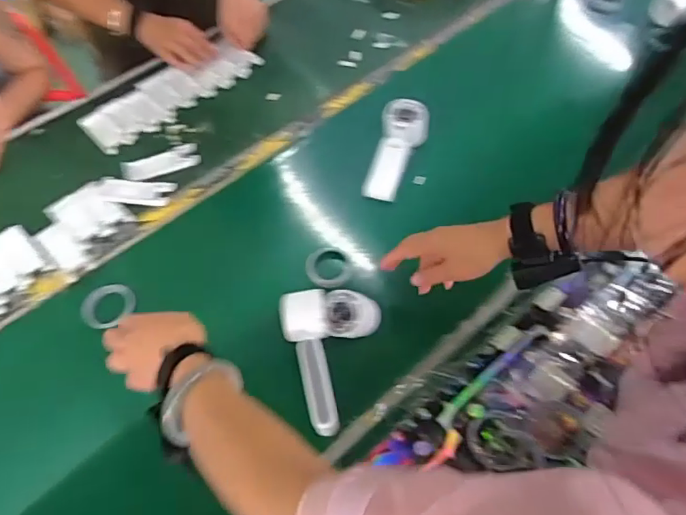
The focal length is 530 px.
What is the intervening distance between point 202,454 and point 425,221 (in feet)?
1.57

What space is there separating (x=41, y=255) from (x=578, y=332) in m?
0.70

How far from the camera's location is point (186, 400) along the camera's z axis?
16.78 inches

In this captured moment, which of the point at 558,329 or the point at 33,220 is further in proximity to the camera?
the point at 33,220

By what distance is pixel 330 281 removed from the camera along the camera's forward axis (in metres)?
0.70

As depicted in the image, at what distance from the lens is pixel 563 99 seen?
93.4cm

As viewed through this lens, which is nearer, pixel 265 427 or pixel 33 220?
pixel 265 427

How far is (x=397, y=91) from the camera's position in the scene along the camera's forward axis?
0.90 metres

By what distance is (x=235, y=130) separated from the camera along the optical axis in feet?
2.81

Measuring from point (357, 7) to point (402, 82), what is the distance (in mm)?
196

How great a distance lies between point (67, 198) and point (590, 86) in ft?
2.90

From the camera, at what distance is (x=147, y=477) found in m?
0.58

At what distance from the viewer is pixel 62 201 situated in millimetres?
777

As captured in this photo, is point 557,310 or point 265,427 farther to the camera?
point 557,310

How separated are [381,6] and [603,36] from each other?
0.41 m

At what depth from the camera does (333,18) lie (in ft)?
3.20

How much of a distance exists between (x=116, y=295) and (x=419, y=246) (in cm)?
40.1

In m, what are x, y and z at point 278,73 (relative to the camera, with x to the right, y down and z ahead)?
(-0.114, -0.322, 0.932)

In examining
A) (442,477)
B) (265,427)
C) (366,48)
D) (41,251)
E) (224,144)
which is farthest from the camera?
(366,48)

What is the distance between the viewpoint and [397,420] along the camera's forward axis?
1.918 feet

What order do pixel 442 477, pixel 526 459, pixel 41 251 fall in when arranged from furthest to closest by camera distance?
pixel 41 251
pixel 526 459
pixel 442 477

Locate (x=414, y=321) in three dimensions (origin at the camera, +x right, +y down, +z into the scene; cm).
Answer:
(9.4, 8.5, 70.1)

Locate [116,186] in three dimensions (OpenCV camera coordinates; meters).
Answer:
(-0.335, -0.105, 0.788)
